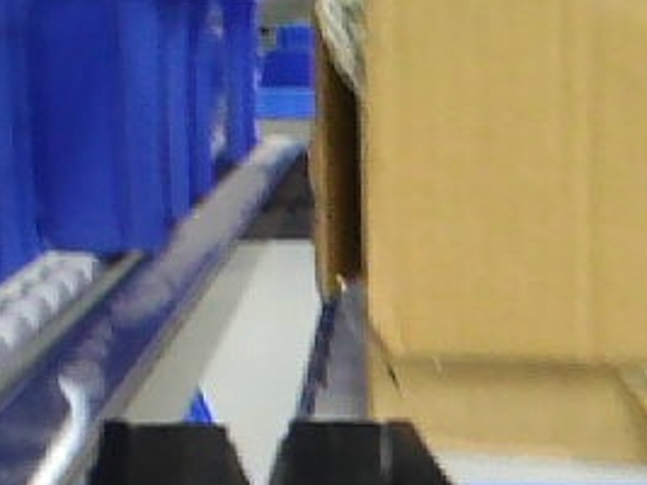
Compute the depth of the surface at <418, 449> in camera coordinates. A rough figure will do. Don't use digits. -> eleven centimetres
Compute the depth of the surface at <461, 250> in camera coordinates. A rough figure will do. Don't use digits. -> thirty-seven centimetres
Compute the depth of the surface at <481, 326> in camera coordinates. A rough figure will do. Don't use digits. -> thirty-seven centimetres
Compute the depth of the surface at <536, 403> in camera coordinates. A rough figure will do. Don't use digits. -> thirty-nine centimetres
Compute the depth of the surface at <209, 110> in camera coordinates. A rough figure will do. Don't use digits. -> eighty-three centimetres
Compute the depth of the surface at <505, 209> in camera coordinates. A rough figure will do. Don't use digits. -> thirty-seven centimetres
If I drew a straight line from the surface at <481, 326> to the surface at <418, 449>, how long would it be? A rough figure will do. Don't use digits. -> twenty-seven centimetres
